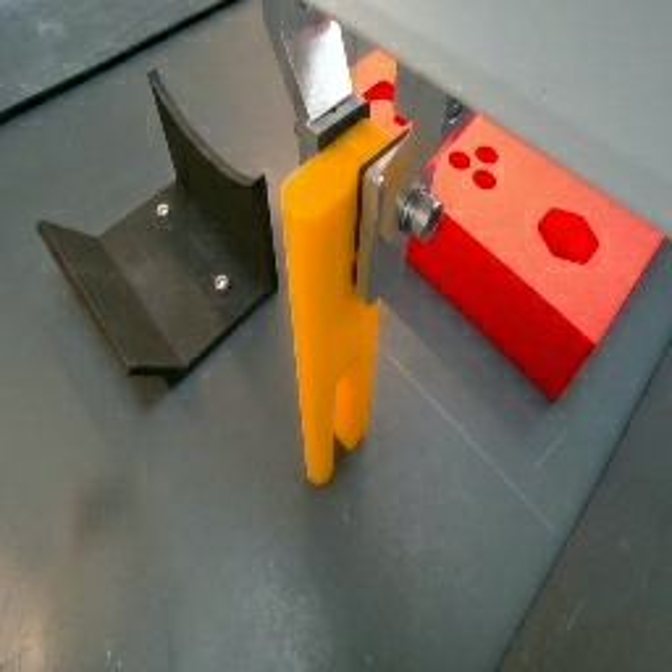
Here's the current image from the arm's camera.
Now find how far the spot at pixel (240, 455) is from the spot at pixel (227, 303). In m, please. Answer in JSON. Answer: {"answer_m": 0.081}
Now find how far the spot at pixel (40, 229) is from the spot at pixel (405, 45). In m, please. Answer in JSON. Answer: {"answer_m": 0.281}
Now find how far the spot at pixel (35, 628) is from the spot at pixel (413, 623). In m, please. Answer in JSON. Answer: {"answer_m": 0.187}
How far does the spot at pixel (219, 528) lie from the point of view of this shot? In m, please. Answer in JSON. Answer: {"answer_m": 0.223}
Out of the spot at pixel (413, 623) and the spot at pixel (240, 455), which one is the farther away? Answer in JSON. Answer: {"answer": "spot at pixel (240, 455)"}
